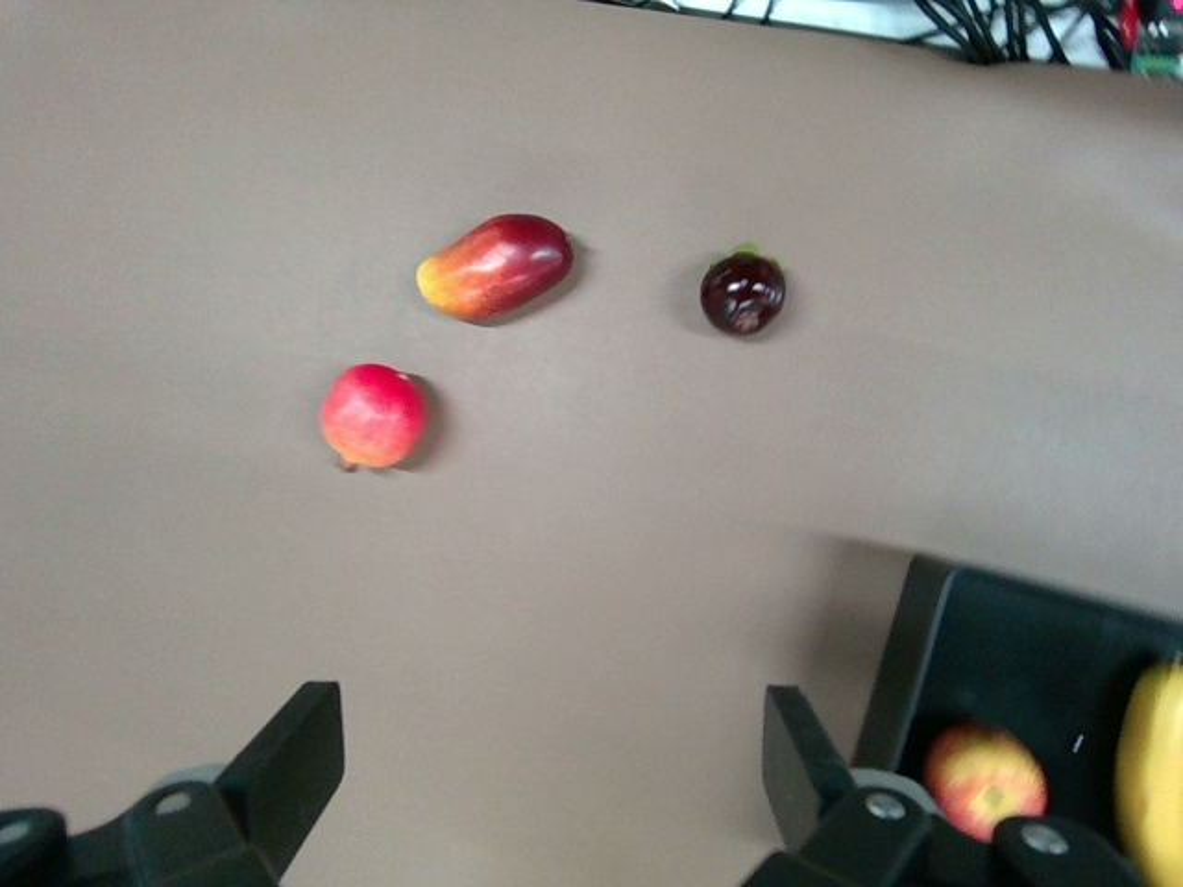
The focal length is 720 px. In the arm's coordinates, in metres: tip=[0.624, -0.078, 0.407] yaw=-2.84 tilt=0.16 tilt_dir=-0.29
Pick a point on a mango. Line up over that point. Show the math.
Mango: at (494, 267)
Going straight down, the gripper lands at: (654, 530)
Gap right in the picture ≈ -0.111 m
Gap up in the picture ≈ 0.200 m
Picture right, in the arm's axes = (cos(yaw), sin(yaw)) = (cos(-2.84), sin(-2.84)) = (-0.955, -0.297)
Picture up, in the arm's axes = (-sin(yaw), cos(yaw)) = (0.297, -0.955)
Move = gap right × picture right + gap up × picture up = -0.111 × (-0.955, -0.297) + 0.200 × (0.297, -0.955) = (0.165, -0.158) m
Goal = tip + move = (0.624, -0.078) + (0.165, -0.158) = (0.789, -0.236) m
Length of the move = √(0.165² + (-0.158)²) = 0.228 m
Lined up to begin with (within 0.02 m)? 0.228 ≥ 0.02, so no
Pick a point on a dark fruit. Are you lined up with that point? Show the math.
Dark fruit: at (743, 292)
Going straight down, the gripper lands at: (654, 530)
Gap right in the picture ≈ 0.069 m
Gap up in the picture ≈ 0.173 m
Picture right, in the arm's axes = (cos(yaw), sin(yaw)) = (cos(-2.84), sin(-2.84)) = (-0.955, -0.297)
Picture up, in the arm's axes = (-sin(yaw), cos(yaw)) = (0.297, -0.955)
Move = gap right × picture right + gap up × picture up = 0.069 × (-0.955, -0.297) + 0.173 × (0.297, -0.955) = (-0.015, -0.186) m
Goal = tip + move = (0.624, -0.078) + (-0.015, -0.186) = (0.609, -0.264) m
Length of the move = √((-0.015)² + (-0.186)²) = 0.187 m
Lined up (within 0.02 m)? 0.187 ≥ 0.02, so no
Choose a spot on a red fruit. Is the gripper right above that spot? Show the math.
Red fruit: at (372, 416)
Going straight down, the gripper lands at: (654, 530)
Gap right in the picture ≈ -0.201 m
Gap up in the picture ≈ 0.091 m
Picture right, in the arm's axes = (cos(yaw), sin(yaw)) = (cos(-2.84), sin(-2.84)) = (-0.955, -0.297)
Picture up, in the arm's axes = (-sin(yaw), cos(yaw)) = (0.297, -0.955)
Move = gap right × picture right + gap up × picture up = -0.201 × (-0.955, -0.297) + 0.091 × (0.297, -0.955) = (0.219, -0.027) m
Goal = tip + move = (0.624, -0.078) + (0.219, -0.027) = (0.843, -0.105) m
Length of the move = √(0.219² + (-0.027)²) = 0.221 m
Lined up (within 0.02 m)? 0.221 ≥ 0.02, so no
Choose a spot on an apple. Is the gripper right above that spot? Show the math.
Apple: at (987, 782)
Going straight down, the gripper lands at: (654, 530)
Gap right in the picture ≈ 0.226 m
Gap up in the picture ≈ -0.165 m
Picture right, in the arm's axes = (cos(yaw), sin(yaw)) = (cos(-2.84), sin(-2.84)) = (-0.955, -0.297)
Picture up, in the arm's axes = (-sin(yaw), cos(yaw)) = (0.297, -0.955)
Move = gap right × picture right + gap up × picture up = 0.226 × (-0.955, -0.297) + (-0.165) × (0.297, -0.955) = (-0.265, 0.090) m
Goal = tip + move = (0.624, -0.078) + (-0.265, 0.090) = (0.359, 0.012) m
Length of the move = √((-0.265)² + 0.090²) = 0.280 m
Lined up (within 0.02 m)? 0.280 ≥ 0.02, so no
